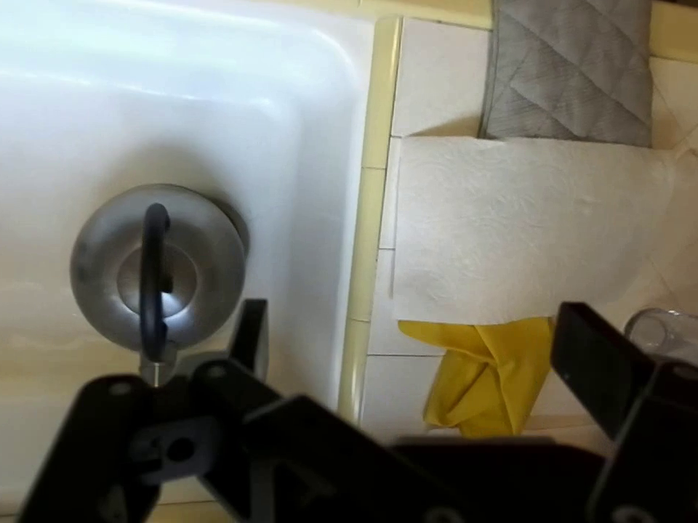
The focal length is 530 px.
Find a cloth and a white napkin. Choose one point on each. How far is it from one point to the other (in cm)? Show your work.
Cloth: pixel (494, 369), depth ≈ 54.4 cm
White napkin: pixel (528, 216), depth ≈ 49.9 cm
Offset in the image plane ≈ 15.3 cm
Depth offset = 54.4 - 49.9 = 4.5 cm
Total distance = √(offset in the image plane² + depth offset²) = √(15.3² + 4.5²) = 15.9 cm
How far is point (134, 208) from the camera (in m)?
0.55
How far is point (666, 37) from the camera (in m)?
0.54
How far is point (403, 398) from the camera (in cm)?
54.6
